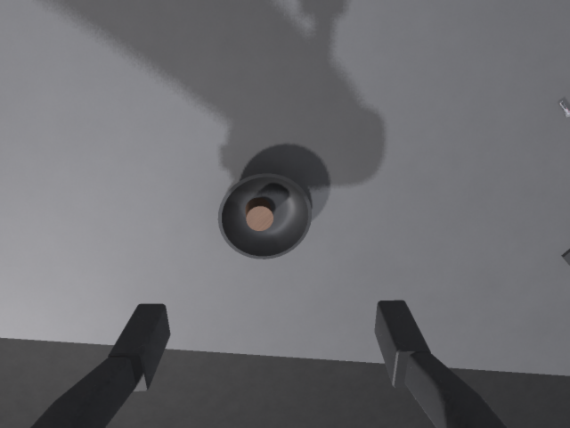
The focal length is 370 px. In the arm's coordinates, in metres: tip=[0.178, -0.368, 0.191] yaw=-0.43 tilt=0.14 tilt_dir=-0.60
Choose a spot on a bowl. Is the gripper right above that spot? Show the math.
Bowl: at (283, 209)
Going straight down, the gripper lands at: (248, 179)
Error right in the image ≈ 0.031 m
Error up in the image ≈ -0.035 m
Image right, in the arm's axes = (cos(yaw), sin(yaw)) = (cos(-0.43), sin(-0.43)) = (0.909, -0.417)
Image up, in the arm's axes = (-sin(yaw), cos(yaw)) = (0.417, 0.909)
Move = error right × image right + error up × image up = 0.031 × (0.909, -0.417) + (-0.035) × (0.417, 0.909) = (0.014, -0.045) m
Target = tip + move = (0.178, -0.368) + (0.014, -0.045) = (0.192, -0.413) m
Distance to move = √(0.014² + (-0.045)²) = 0.047 m
Lined up (within 0.02 m)? 0.047 ≥ 0.02, so no
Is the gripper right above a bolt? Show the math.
Bolt: at (565, 109)
Going straight down, the gripper lands at: (248, 179)
Error right in the image ≈ 0.286 m
Error up in the image ≈ 0.043 m
Image right, in the arm's axes = (cos(yaw), sin(yaw)) = (cos(-0.43), sin(-0.43)) = (0.909, -0.417)
Image up, in the arm's axes = (-sin(yaw), cos(yaw)) = (0.417, 0.909)
Move = error right × image right + error up × image up = 0.286 × (0.909, -0.417) + 0.043 × (0.417, 0.909) = (0.278, -0.080) m
Target = tip + move = (0.178, -0.368) + (0.278, -0.080) = (0.456, -0.448) m
Distance to move = √(0.278² + (-0.080)²) = 0.289 m
Lined up (within 0.02 m)? 0.289 ≥ 0.02, so no
